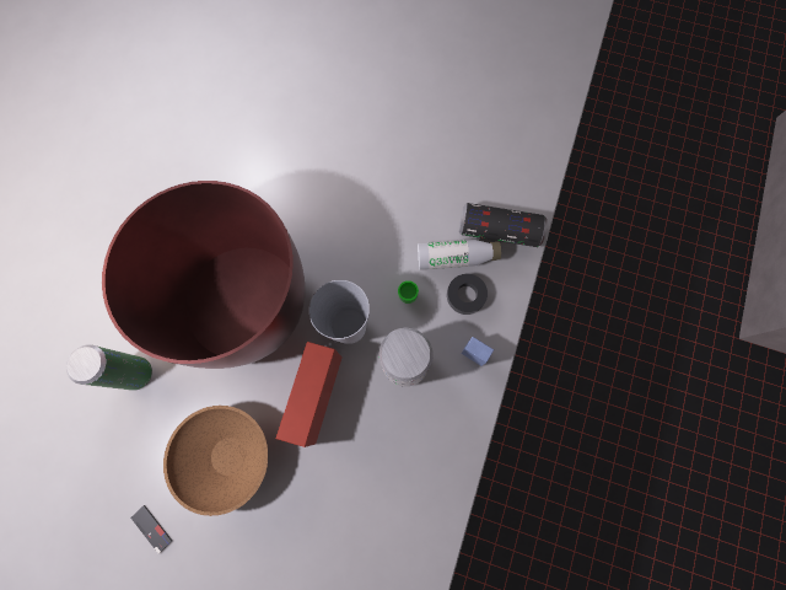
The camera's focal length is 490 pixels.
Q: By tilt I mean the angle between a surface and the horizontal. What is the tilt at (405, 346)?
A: about 0°
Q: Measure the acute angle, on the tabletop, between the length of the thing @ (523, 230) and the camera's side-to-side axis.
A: about 10°
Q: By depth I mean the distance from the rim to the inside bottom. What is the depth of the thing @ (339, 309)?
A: about 125 mm
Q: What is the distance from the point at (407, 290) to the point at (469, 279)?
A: about 102 mm
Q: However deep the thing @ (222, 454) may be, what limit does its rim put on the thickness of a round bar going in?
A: about 138 mm
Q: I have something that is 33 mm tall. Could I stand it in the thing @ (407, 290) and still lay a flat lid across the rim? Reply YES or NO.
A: NO
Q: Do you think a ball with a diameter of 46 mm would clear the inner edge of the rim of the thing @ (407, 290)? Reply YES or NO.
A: NO
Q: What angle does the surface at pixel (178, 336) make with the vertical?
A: about 14°
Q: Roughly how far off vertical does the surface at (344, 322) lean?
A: about 90°
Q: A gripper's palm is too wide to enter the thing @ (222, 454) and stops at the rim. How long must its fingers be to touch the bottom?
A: about 55 mm
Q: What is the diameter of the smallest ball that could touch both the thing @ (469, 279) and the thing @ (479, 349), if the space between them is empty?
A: about 44 mm
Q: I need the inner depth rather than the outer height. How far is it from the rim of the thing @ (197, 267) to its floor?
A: about 185 mm
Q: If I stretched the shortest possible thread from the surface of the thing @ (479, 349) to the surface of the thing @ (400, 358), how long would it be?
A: about 52 mm
